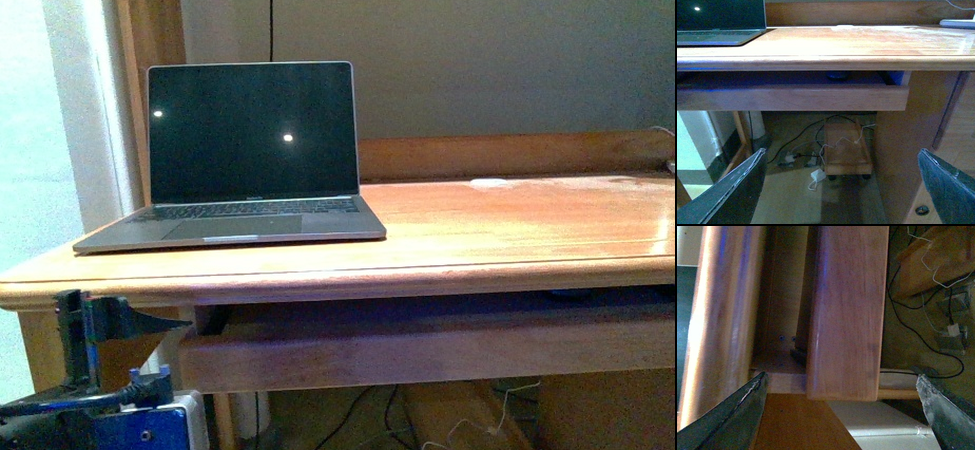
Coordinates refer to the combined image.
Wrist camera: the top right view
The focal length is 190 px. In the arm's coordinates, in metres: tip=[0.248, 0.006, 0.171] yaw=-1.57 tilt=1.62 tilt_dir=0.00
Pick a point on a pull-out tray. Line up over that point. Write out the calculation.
Pull-out tray: at (794, 95)
Going straight down, the gripper lands at: (840, 176)
Offset right in the picture ~ -0.071 m
Offset up in the picture ~ 0.247 m
Picture right, in the arm's axes = (cos(yaw), sin(yaw)) = (cos(-1.57), sin(-1.57)) = (0.001, -1.000)
Picture up, in the arm's axes = (-sin(yaw), cos(yaw)) = (1.000, 0.001)
Move = offset right * picture right + offset up * picture up = -0.071 * (0.001, -1.000) + 0.247 * (1.000, 0.001) = (0.247, 0.071) m
Goal = tip + move = (0.248, 0.006) + (0.247, 0.071) = (0.495, 0.077) m
Distance to move = sqrt(0.247**2 + 0.071**2) = 0.257 m
Lined up to begin with (within 0.02 m)? 0.257 >= 0.02, so no
